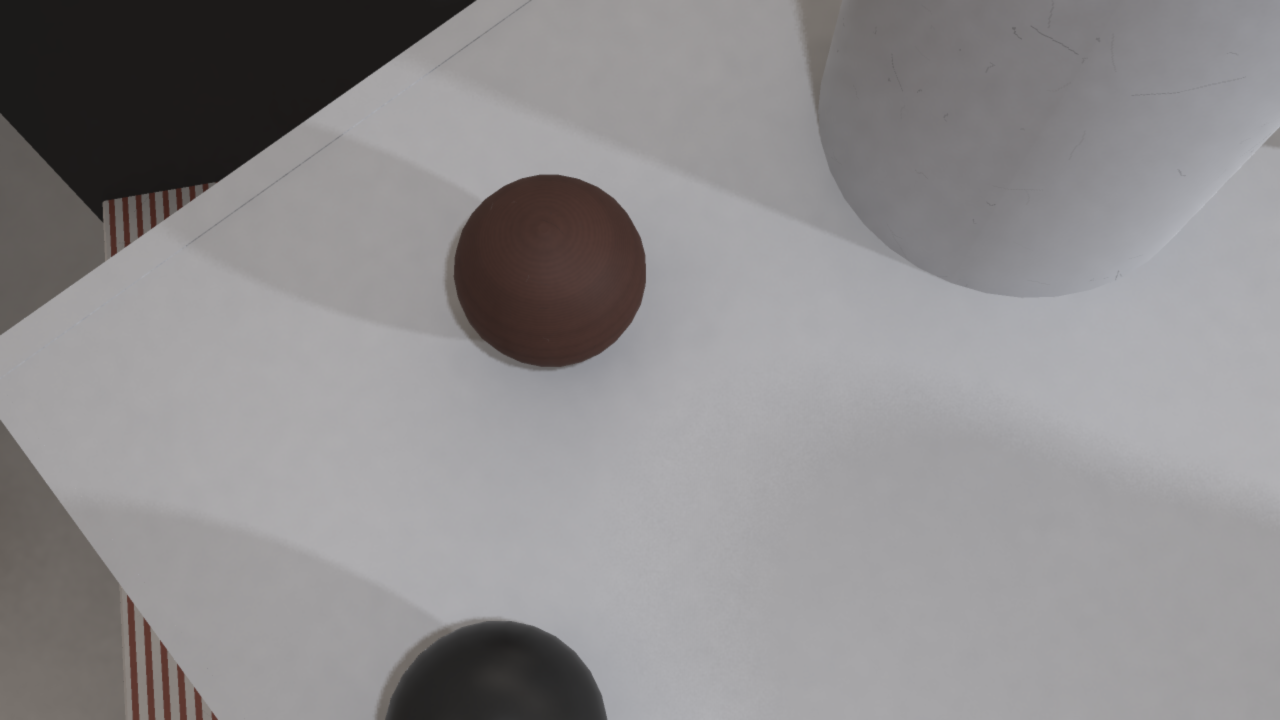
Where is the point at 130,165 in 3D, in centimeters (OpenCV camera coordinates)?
(-31.4, -12.0, 73.4)

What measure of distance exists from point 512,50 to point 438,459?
103 mm

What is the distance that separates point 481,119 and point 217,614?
126 mm

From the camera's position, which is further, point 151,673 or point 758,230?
point 151,673

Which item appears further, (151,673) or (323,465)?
(151,673)

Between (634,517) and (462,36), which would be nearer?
(634,517)

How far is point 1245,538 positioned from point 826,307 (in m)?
0.10

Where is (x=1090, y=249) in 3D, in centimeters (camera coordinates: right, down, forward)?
(9.2, -2.3, 24.4)

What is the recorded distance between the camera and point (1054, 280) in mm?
259

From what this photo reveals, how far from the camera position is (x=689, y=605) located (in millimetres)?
244

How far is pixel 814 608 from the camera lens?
244 millimetres

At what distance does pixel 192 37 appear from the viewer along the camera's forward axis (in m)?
0.63

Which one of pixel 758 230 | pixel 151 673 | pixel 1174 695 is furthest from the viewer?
pixel 151 673

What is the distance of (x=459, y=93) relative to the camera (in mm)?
285

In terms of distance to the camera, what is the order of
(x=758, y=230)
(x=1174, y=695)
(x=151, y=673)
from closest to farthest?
(x=1174, y=695) → (x=758, y=230) → (x=151, y=673)

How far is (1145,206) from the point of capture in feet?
0.75

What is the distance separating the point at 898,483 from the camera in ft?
0.83

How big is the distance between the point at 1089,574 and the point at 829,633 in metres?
0.06

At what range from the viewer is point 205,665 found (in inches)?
9.43

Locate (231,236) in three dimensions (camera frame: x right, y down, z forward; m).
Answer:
(-0.093, -0.028, 0.272)

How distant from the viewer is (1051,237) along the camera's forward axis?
23.9 cm

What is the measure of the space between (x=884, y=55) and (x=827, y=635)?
11.5 centimetres

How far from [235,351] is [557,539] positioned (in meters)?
0.08
